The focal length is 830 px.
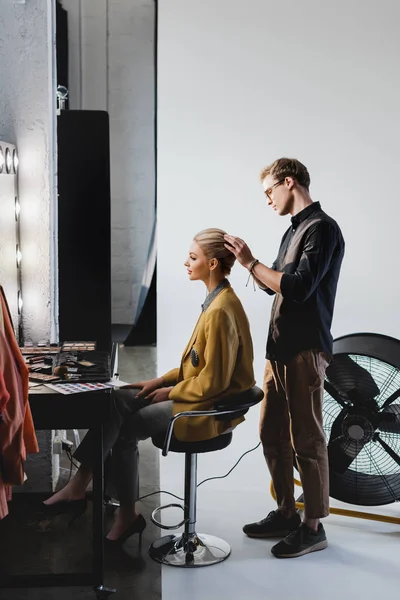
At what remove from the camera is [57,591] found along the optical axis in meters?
2.95

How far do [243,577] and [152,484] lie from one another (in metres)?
1.07

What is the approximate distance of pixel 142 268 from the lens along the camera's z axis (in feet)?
27.5

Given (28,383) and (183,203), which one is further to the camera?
(183,203)

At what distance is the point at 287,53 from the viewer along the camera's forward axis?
465cm

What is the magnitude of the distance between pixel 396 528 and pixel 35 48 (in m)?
2.60

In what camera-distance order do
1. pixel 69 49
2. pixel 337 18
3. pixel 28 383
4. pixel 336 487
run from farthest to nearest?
pixel 69 49 → pixel 337 18 → pixel 336 487 → pixel 28 383

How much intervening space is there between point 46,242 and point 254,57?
1.75 meters

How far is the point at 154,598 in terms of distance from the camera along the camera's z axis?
2.92 metres

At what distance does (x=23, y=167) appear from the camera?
368cm

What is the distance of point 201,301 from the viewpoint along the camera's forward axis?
4.90 m

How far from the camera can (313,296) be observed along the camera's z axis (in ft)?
10.4

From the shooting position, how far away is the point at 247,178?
4773 mm

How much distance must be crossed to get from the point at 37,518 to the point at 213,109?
8.11 ft

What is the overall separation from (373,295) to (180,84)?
1632mm

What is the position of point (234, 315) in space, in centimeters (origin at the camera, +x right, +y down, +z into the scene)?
(13, 6, 309)

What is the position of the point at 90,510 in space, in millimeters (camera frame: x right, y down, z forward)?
(-484, 930, 3662)

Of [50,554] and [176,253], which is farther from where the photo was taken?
[176,253]

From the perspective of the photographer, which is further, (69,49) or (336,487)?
(69,49)

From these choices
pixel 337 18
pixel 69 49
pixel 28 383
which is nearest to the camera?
pixel 28 383

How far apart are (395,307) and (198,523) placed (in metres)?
1.86

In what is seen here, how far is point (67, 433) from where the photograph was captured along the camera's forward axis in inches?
184

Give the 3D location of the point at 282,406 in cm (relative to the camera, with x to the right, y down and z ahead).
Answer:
(34, 44, 342)
